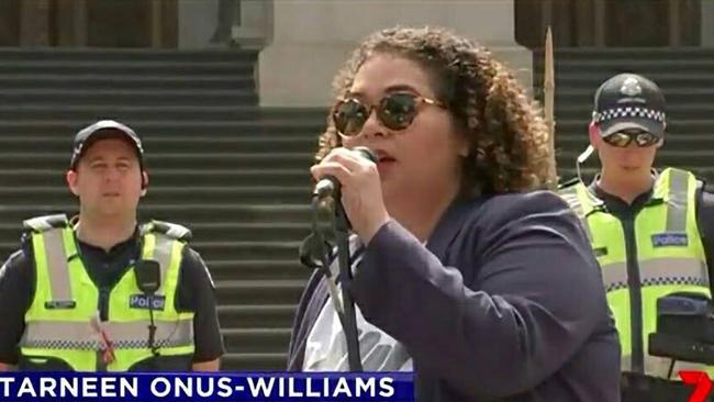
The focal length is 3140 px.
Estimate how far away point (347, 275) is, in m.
5.157
